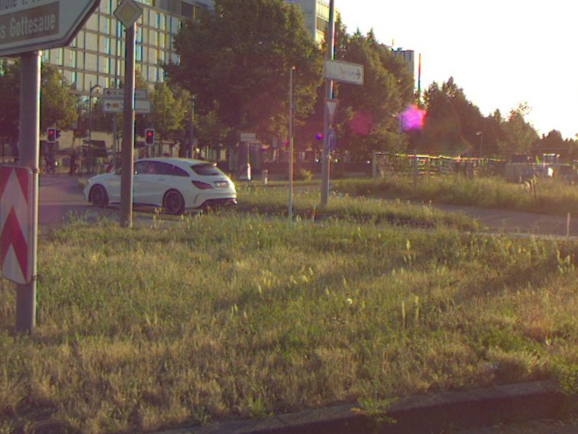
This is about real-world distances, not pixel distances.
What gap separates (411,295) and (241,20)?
40.2 m

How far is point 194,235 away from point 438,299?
4446mm

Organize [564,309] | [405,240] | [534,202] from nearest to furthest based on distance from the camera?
[564,309], [405,240], [534,202]

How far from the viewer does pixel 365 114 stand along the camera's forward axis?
215 feet

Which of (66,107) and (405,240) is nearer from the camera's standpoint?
(405,240)

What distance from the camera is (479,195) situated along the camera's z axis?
1079 inches

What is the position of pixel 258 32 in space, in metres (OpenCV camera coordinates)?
(-1.84, -10.56, 46.19)

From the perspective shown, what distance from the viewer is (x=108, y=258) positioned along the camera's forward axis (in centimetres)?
806

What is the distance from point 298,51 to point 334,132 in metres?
19.5

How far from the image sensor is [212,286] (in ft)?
23.7

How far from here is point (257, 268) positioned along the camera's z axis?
8.48 m

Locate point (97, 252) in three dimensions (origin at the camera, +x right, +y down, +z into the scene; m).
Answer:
(-2.23, 0.40, 8.92)

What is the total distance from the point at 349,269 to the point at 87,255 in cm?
286

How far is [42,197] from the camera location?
70.0ft

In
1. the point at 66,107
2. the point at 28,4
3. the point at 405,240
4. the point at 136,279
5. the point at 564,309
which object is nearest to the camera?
the point at 28,4

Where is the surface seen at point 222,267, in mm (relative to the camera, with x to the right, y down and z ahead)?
(-743, 527, 8588)

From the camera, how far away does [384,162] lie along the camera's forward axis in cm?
4413

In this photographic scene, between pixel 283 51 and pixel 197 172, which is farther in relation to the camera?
pixel 283 51

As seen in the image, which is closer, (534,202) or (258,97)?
(534,202)

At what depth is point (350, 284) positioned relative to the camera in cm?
696

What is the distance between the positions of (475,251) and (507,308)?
3392mm

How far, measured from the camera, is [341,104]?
5866cm

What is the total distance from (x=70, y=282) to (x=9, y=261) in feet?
4.21
